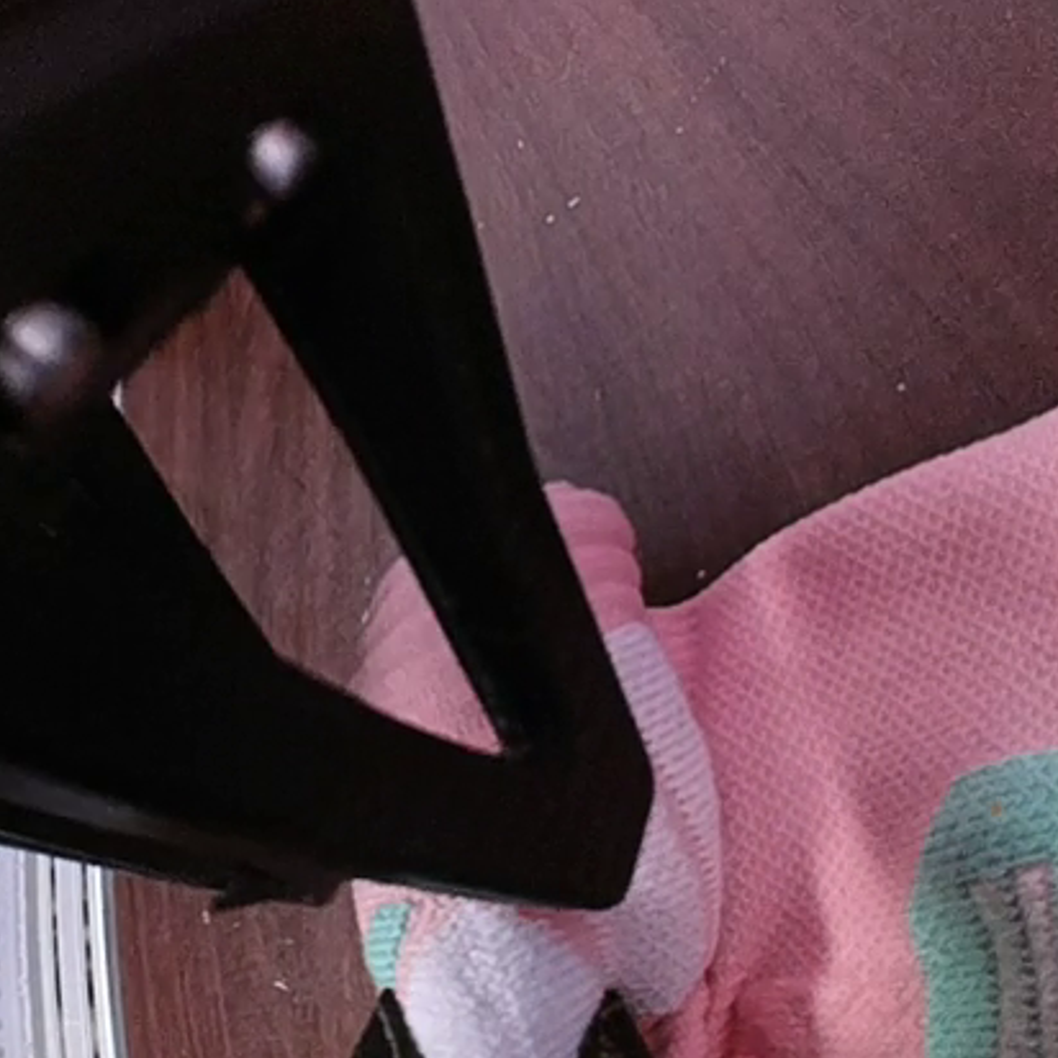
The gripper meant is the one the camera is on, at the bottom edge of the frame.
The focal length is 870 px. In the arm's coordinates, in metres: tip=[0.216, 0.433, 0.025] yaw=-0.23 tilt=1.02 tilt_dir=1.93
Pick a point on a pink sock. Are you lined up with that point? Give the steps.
Pink sock: at (953, 923)
Going straight down, the gripper lands at: (607, 1009)
Error right in the picture ≈ 0.049 m
Error up in the picture ≈ 0.009 m
Picture right, in the arm's axes = (cos(yaw), sin(yaw)) = (cos(-0.23), sin(-0.23)) = (0.974, -0.228)
Picture up, in the arm's axes = (-sin(yaw), cos(yaw)) = (0.228, 0.974)
Move = error right · picture right + error up · picture up = 0.049 · (0.974, -0.228) + 0.009 · (0.228, 0.974) = (0.050, -0.002) m
New position = tip + move = (0.216, 0.433) + (0.050, -0.002) = (0.266, 0.431) m
Distance to move = √(0.050² + (-0.002)²) = 0.050 m
Lined up (within 0.02 m)? 0.050 ≥ 0.02, so no
